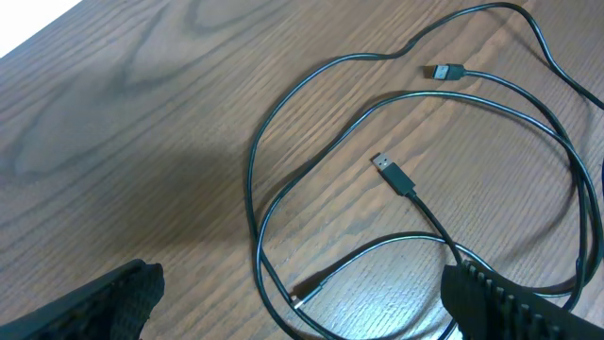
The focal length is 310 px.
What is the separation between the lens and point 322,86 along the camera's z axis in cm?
28.6

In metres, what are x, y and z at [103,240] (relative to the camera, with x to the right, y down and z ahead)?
(-0.158, 0.055, 0.239)

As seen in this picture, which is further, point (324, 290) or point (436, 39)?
point (436, 39)

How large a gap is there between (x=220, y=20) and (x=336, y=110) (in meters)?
0.148

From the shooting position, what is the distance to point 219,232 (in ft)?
0.805

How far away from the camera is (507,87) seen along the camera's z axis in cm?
29.6

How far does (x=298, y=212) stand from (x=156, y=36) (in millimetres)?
218

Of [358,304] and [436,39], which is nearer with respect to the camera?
[358,304]

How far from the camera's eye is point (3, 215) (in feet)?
0.792

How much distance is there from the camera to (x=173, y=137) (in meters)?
0.266

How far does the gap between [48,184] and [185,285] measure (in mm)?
143

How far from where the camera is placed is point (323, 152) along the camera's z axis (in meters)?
0.268

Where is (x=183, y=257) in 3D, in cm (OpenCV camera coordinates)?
(-9.4, 6.8, 23.9)

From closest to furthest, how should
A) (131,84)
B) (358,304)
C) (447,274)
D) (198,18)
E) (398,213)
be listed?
(447,274), (358,304), (398,213), (131,84), (198,18)

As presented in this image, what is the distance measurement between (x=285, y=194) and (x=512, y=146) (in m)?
0.212

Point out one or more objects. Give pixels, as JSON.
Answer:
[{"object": "cables", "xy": [394, 177]}]

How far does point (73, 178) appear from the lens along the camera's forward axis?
0.826ft

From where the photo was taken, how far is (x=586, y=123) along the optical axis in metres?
0.289
